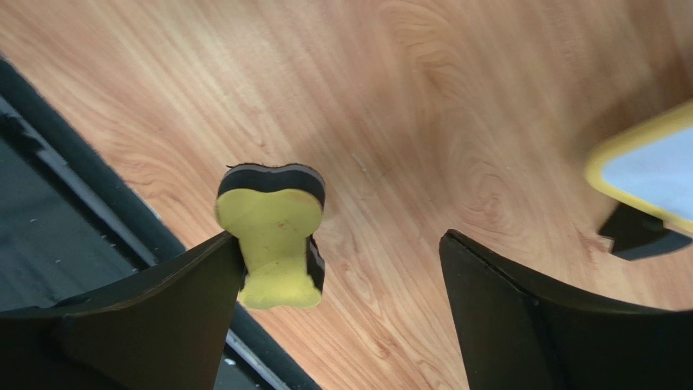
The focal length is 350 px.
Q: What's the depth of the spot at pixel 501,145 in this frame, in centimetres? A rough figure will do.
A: Around 18 centimetres
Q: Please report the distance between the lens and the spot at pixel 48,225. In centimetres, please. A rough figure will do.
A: Around 21 centimetres
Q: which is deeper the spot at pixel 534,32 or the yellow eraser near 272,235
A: The spot at pixel 534,32
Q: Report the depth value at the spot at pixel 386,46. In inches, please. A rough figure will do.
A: Around 7 inches
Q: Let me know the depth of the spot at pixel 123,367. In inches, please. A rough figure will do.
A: Around 3 inches
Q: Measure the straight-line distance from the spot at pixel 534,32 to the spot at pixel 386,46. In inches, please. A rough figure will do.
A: Around 3 inches
